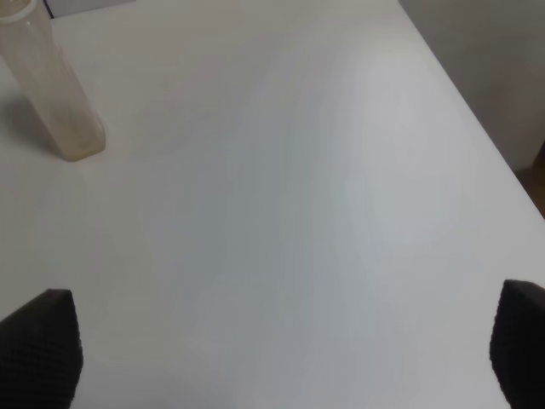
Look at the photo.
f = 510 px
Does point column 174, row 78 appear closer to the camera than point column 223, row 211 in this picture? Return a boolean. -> false
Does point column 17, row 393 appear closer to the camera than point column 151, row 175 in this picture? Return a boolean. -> true
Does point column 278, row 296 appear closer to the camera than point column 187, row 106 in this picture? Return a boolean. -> true
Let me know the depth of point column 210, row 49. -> approx. 0.574 m
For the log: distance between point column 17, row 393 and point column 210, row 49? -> approx. 0.526 m
